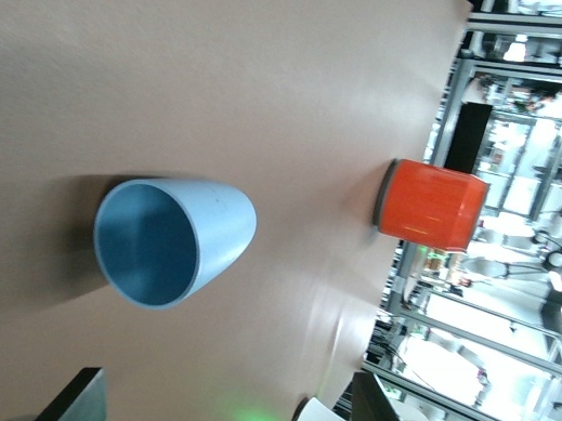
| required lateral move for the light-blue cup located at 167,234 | left |
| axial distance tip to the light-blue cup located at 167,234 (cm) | 13.3 |
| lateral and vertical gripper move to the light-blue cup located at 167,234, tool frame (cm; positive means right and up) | [-5.1, 5.2] |
